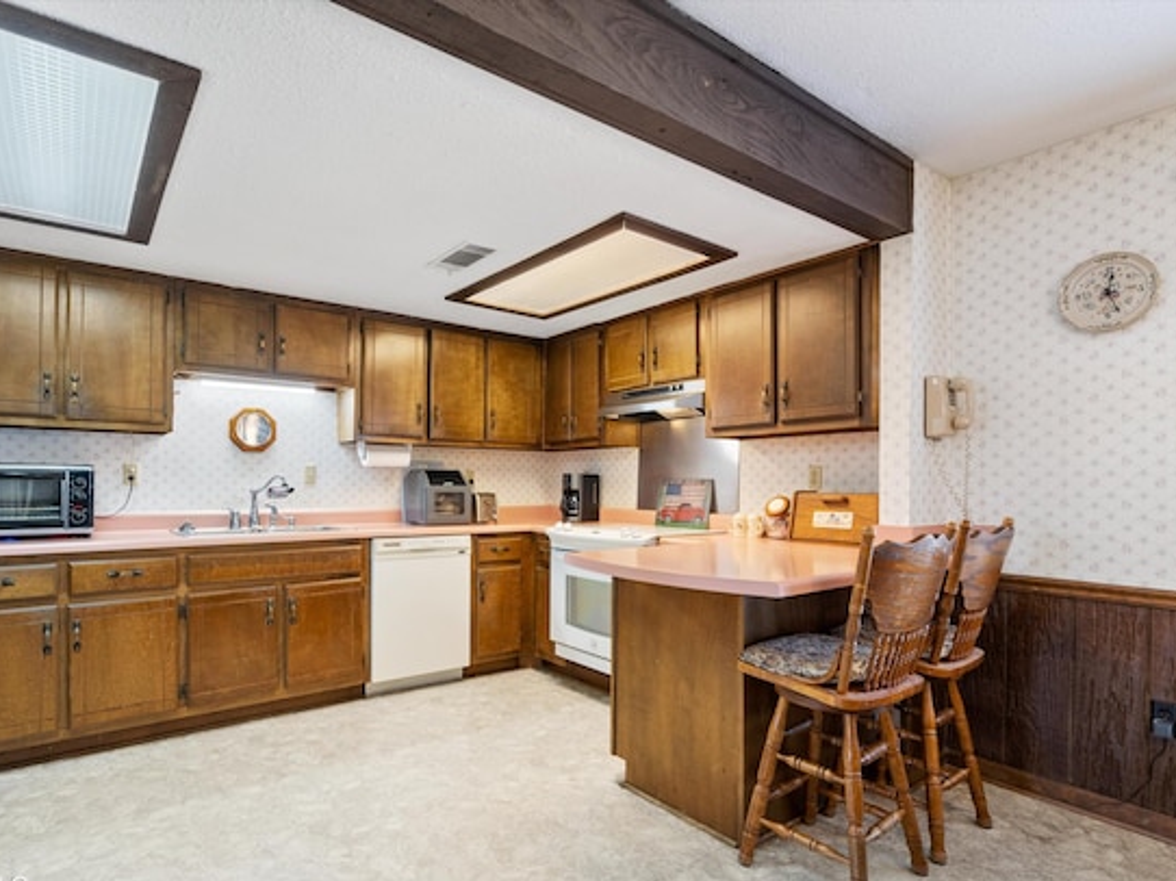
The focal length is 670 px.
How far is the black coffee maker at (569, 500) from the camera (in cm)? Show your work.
Opposite edges: (569, 473), (569, 522)
True size across the view ≈ 35.3 cm
Size in the image = 522 - 473 = 49 px
Depth = focal length * true size / size in the image = 670 * 35.3 / 49 = 482.7 cm
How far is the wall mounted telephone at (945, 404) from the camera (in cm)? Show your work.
Opposite edges: (941, 375), (941, 440)
True size across the view ≈ 26.4 cm
Size in the image = 440 - 375 = 65 px
Depth = focal length * true size / size in the image = 670 * 26.4 / 65 = 272.1 cm
